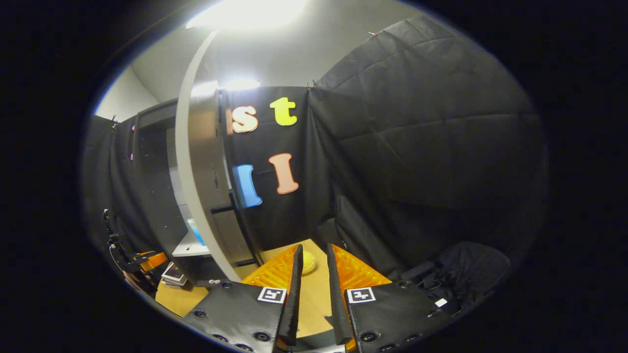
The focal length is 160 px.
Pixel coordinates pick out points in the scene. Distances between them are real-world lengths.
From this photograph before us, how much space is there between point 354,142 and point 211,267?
1205 mm

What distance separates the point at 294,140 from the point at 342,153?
0.40 m

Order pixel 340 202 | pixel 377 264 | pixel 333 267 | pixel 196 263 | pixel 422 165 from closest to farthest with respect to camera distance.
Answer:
pixel 333 267 → pixel 422 165 → pixel 196 263 → pixel 377 264 → pixel 340 202

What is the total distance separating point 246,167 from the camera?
0.93m

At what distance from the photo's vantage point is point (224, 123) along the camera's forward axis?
386 mm

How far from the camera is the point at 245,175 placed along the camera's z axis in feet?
3.06

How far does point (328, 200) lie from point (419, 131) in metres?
0.90

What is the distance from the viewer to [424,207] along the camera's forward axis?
1.805ft

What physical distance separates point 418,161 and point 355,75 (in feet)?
1.99

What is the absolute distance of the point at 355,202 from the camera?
3.526ft

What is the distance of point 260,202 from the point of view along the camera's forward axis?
99.1cm

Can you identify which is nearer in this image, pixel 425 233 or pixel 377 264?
pixel 425 233

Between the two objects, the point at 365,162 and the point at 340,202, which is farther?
the point at 340,202

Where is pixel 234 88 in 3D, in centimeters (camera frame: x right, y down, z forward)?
(-60.7, -78.1, 87.1)

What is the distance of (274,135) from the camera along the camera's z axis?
1068 mm

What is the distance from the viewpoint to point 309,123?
3.942 feet

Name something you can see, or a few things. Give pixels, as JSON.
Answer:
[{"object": "door", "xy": [189, 162]}]

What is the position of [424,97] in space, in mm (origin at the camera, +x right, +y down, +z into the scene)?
(408, -349, 397)
